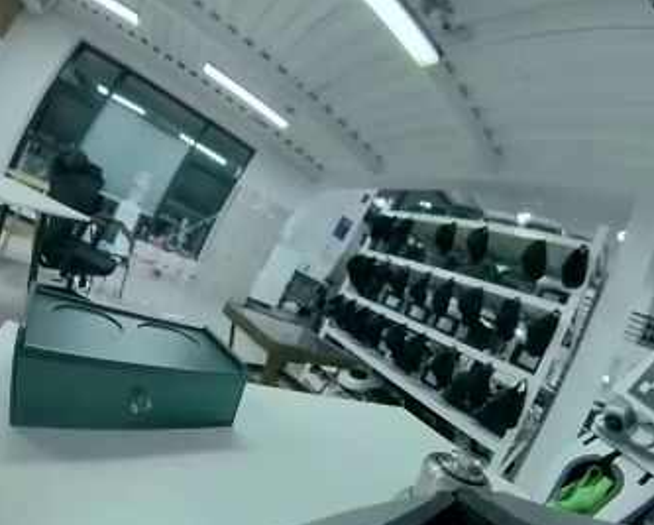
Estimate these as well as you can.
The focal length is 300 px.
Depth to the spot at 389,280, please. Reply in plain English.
Along the camera's viewing axis, the spot at 389,280 is 228.9 cm out.

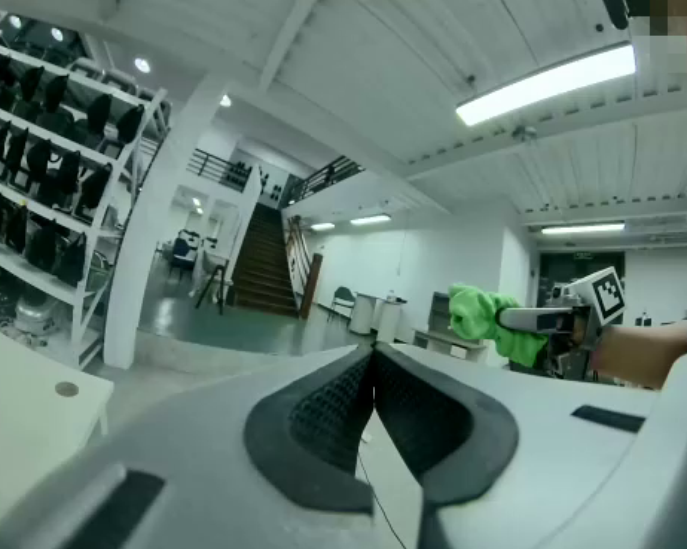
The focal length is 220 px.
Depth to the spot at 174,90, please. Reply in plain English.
Along the camera's viewing axis, the spot at 174,90 is 196.8 cm out.

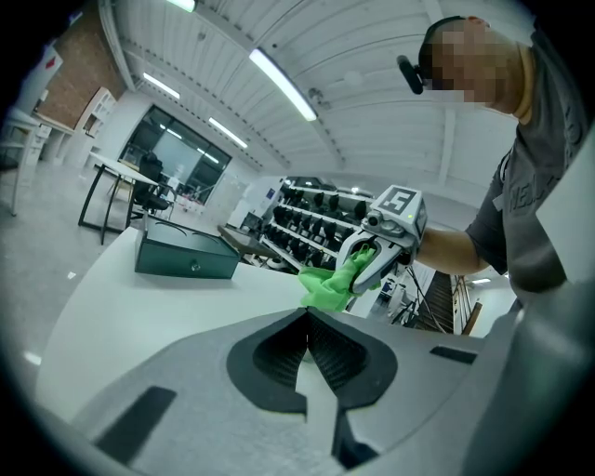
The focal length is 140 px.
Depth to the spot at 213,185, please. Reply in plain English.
Along the camera's viewing axis, the spot at 213,185 is 425.7 cm out.

